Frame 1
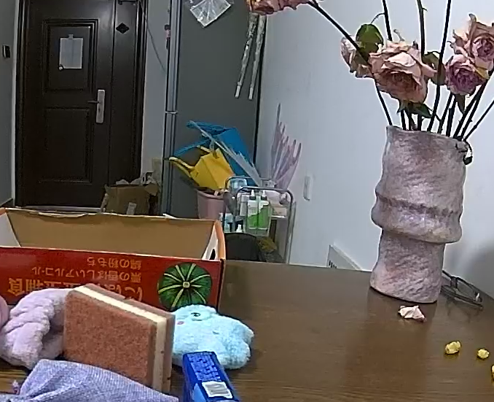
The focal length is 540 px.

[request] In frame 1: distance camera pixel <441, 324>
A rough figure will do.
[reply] About 0.7 metres.
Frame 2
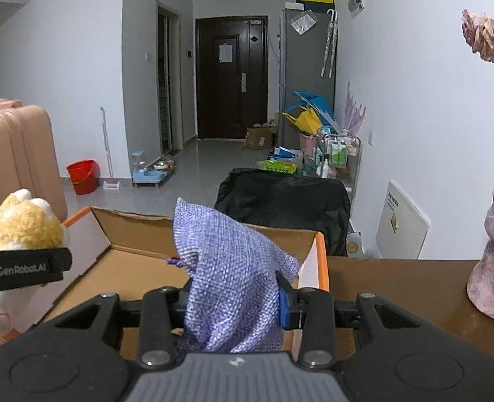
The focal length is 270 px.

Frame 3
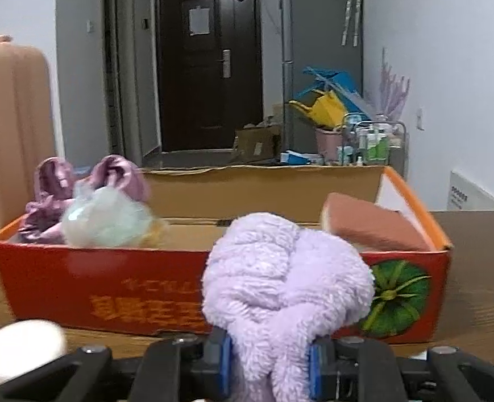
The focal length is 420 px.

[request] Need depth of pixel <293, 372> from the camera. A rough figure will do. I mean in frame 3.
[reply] It's roughly 0.1 metres from the lens.
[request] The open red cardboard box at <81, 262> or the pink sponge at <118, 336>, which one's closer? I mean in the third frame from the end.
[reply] It's the pink sponge.
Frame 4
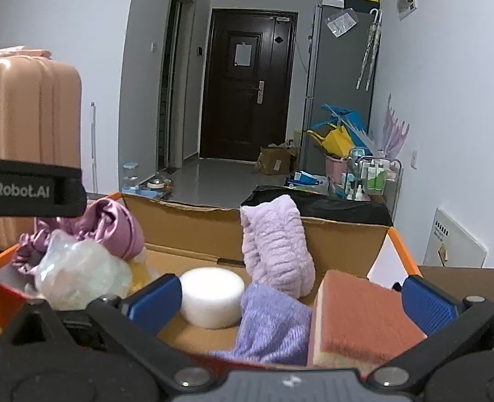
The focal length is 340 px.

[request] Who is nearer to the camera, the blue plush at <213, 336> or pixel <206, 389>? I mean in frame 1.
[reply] Pixel <206, 389> sits closer.
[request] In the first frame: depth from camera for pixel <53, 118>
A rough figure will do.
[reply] About 4.9 metres.
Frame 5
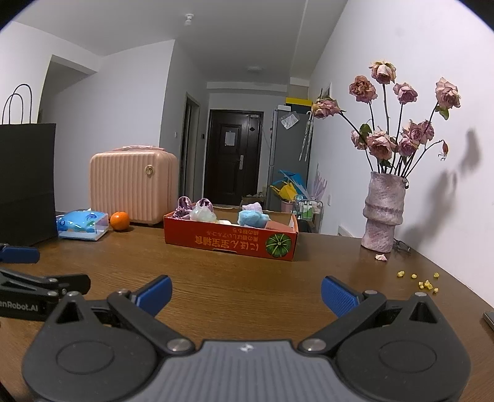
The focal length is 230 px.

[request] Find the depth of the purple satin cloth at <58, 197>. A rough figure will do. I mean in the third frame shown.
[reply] Approximately 0.3 metres.
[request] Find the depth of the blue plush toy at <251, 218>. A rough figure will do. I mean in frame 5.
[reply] I'd say 0.6 metres.
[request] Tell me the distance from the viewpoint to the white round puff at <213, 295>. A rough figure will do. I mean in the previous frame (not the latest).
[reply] 0.3 metres or so.
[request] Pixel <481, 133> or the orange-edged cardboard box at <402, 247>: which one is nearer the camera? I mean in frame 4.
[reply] The orange-edged cardboard box at <402, 247> is closer to the camera.
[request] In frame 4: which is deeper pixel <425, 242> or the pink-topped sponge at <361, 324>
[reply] pixel <425, 242>
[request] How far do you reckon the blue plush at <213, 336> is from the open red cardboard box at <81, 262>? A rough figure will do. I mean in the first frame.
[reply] Around 0.2 metres, point to point.
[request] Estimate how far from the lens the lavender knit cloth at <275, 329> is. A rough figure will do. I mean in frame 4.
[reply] Looks like 0.2 metres.
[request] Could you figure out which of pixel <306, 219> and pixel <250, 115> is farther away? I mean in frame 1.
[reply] Pixel <250, 115> is farther.
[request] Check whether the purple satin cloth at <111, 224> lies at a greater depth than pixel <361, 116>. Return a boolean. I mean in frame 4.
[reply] False
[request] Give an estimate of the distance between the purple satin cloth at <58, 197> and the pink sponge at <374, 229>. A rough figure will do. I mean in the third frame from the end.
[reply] Around 0.3 metres.
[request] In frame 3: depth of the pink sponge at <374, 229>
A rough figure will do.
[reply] I'd say 0.3 metres.
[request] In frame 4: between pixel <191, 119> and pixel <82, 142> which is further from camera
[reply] The farther one is pixel <191, 119>.
